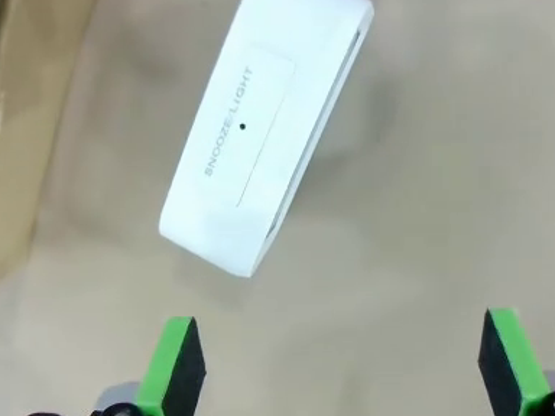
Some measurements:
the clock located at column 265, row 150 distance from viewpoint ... 213 millimetres
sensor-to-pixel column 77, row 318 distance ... 345 millimetres
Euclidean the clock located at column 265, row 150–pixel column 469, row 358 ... 191 millimetres
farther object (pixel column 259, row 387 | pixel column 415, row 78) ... Pixel column 259, row 387
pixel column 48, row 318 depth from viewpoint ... 351 millimetres
